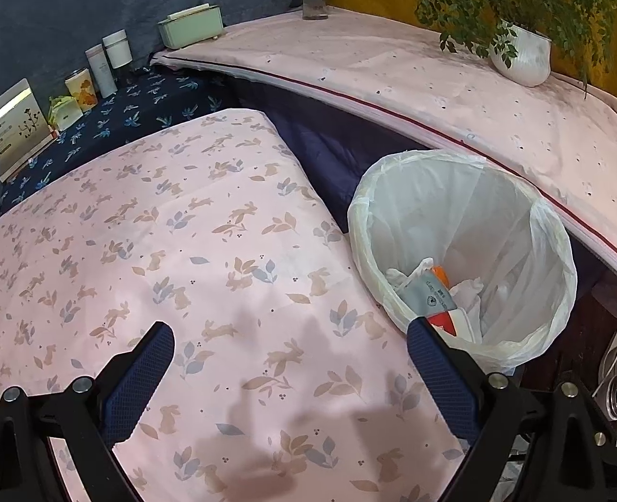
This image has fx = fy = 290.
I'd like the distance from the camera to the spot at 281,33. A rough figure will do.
68 centimetres

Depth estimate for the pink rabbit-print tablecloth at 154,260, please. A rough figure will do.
27 centimetres

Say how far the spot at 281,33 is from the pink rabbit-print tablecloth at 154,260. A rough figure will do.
77 centimetres

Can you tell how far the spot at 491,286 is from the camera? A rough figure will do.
36 centimetres

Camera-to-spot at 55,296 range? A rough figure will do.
24 centimetres

